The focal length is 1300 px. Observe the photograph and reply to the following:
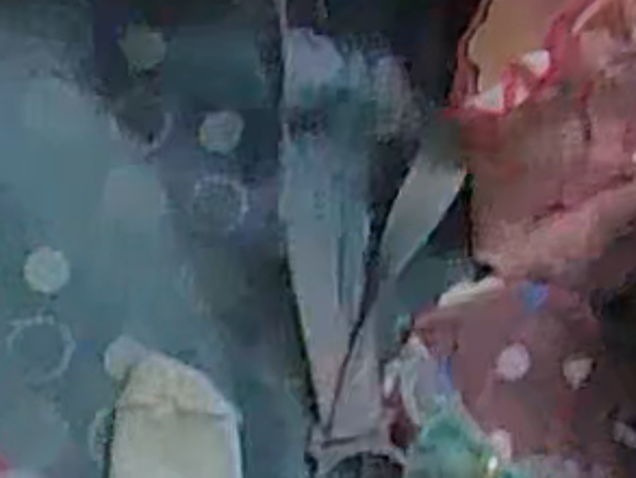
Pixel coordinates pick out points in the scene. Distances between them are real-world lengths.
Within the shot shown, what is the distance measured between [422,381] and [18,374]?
15.5 centimetres

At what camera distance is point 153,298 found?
0.51 metres

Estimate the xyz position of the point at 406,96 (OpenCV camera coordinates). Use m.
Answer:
(0.035, -0.056, 0.521)

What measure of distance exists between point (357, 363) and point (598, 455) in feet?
0.35

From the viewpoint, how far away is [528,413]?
525mm

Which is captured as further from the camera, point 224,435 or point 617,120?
point 617,120

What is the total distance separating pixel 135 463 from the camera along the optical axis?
18.97 inches

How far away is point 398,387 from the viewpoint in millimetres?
513

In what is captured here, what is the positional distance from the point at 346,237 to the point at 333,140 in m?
0.04

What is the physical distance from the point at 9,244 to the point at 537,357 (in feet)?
0.70

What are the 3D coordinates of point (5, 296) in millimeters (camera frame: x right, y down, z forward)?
(-115, 21, 484)

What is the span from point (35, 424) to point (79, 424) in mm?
16

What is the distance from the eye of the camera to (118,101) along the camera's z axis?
50.9cm

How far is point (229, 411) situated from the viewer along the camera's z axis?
0.49m

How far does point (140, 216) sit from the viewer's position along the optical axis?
50.9 centimetres

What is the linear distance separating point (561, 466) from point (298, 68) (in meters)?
0.19

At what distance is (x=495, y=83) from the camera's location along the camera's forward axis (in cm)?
51.5

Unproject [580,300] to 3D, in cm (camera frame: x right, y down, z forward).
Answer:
(11.1, 2.6, 54.6)

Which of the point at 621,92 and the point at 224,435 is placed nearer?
the point at 224,435

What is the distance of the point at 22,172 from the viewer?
1.608 ft
